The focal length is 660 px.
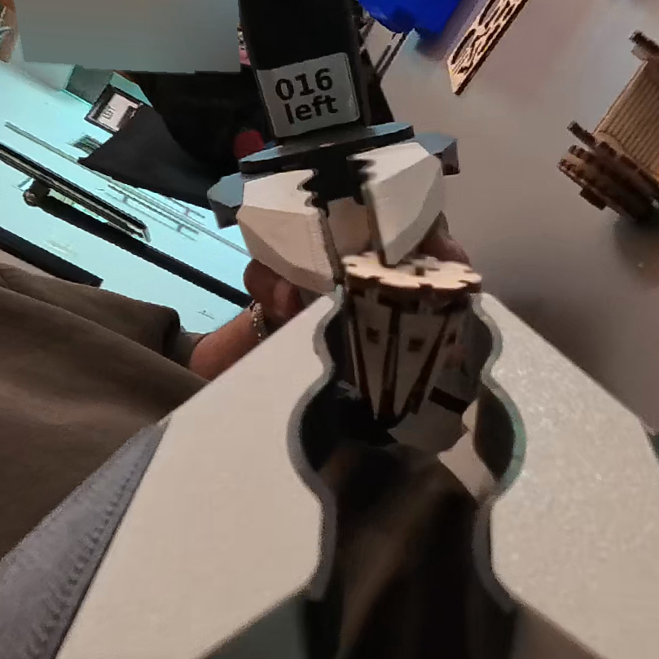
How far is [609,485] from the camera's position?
0.079 meters

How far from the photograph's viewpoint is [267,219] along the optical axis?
191mm

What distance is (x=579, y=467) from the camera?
0.082 meters

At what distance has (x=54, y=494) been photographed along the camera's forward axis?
0.285 meters

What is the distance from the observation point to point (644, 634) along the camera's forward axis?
2.41 inches

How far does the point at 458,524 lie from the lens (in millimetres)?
279

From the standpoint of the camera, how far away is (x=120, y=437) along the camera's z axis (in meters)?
0.325

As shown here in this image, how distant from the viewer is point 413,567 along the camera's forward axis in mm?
266
